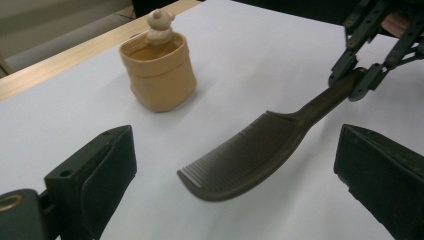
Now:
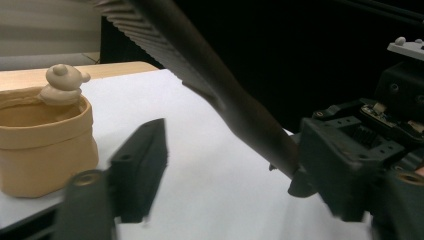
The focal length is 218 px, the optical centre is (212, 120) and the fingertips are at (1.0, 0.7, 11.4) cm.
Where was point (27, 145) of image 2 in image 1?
[160, 72]
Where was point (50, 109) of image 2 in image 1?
[154, 49]
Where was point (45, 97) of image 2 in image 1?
[152, 39]
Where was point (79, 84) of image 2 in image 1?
[169, 23]
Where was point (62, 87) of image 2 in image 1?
[161, 28]
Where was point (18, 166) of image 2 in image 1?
[156, 88]
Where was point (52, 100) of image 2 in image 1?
[157, 40]
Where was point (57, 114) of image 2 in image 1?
[159, 52]
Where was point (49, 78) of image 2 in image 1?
[151, 23]
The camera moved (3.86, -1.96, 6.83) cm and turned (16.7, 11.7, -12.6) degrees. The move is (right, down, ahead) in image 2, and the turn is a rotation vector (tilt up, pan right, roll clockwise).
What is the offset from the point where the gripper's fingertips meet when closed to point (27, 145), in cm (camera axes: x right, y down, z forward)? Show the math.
Same point in image 1: (160, 72)
Lens distortion: small
Corrected for the turn = (160, 72) rotated by (-16.7, -11.7, 12.6) degrees = (118, 119)
Shift in x = 118 - 27 = 91 px
Pixels from centre = 118 - 212 = -94 px
Depth = (focal length · move right - pixels from centre · move ahead) / shift = (218 · 3.86 - (-94) · 6.83) / 91 = (841.48 - (-642.02)) / 91 = 1483.5 / 91 = 16.3 cm
Right of the camera ≈ -14.0 cm
Down from the camera ≈ 1.9 cm
From the fingertips = (right, down, depth) - fingertips = (-14.0, 1.9, 16.3) - (1.0, 0.7, 11.4) = (-15.0, 1.2, 4.9) cm
Between the fingers? no
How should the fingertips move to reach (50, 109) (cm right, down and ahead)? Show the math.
Same point in image 1: (154, 49)
Lens distortion: small
Corrected for the turn = (154, 49) rotated by (-16.7, -11.7, 12.6) degrees = (119, 96)
Shift in x = 119 - 50 = 69 px
Pixels from centre = 119 - 212 = -93 px
Depth = (focal length · move right - pixels from centre · move ahead) / shift = (218 · 3.86 - (-93) · 6.83) / 69 = (841.48 - (-635.19)) / 69 = 1476.67 / 69 = 21.4 cm
Right of the camera ≈ -16.1 cm
Down from the camera ≈ -1.1 cm
From the fingertips = (right, down, depth) - fingertips = (-16.1, -1.1, 21.4) - (1.0, 0.7, 11.4) = (-17.1, -1.8, 10.0) cm
Between the fingers? no
